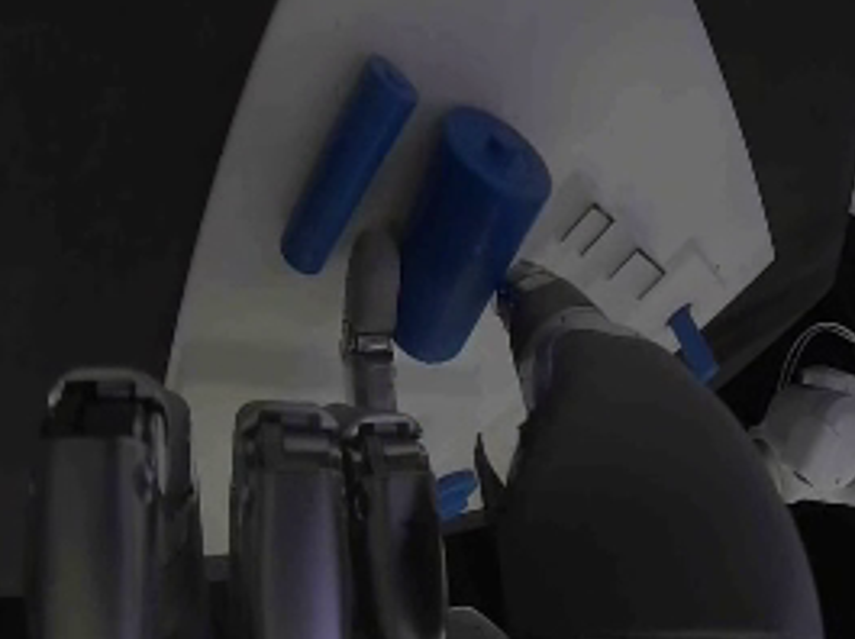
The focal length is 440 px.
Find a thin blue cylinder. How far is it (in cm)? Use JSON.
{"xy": [353, 162], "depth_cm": 9.3}
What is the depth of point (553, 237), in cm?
16.1
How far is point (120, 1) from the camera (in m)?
0.06
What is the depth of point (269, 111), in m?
0.09
